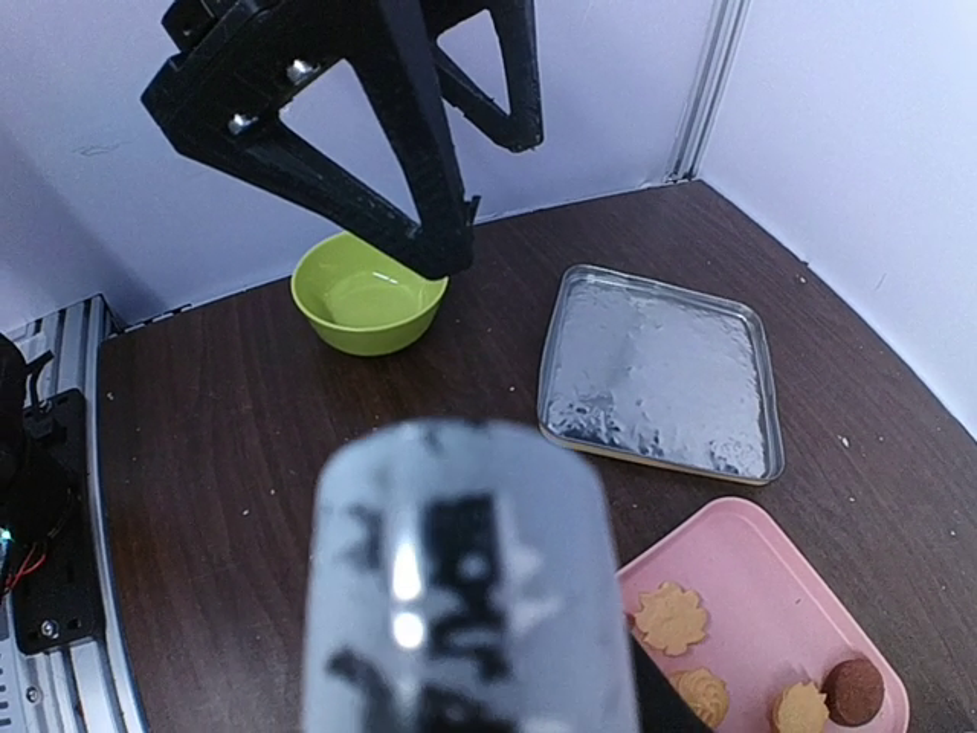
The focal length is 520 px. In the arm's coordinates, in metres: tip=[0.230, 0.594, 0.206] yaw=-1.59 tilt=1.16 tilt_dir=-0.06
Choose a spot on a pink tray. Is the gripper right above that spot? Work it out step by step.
Pink tray: pixel (782, 629)
Going straight down, the gripper lands at: (470, 710)
Gap right in the picture: about 0.191 m
Gap up in the picture: about 0.032 m
Picture right, in the arm's axes = (cos(yaw), sin(yaw)) = (cos(-1.59), sin(-1.59)) = (-0.019, -1.000)
Picture up, in the arm's axes = (-sin(yaw), cos(yaw)) = (1.000, -0.019)
Move = gap right * picture right + gap up * picture up = 0.191 * (-0.019, -1.000) + 0.032 * (1.000, -0.019) = (0.028, -0.192) m
Goal = tip + move = (0.230, 0.594) + (0.028, -0.192) = (0.258, 0.402) m
Length of the move = sqrt(0.028^2 + (-0.192)^2) = 0.194 m
Lined up (within 0.02 m)? 0.194 >= 0.02, so no
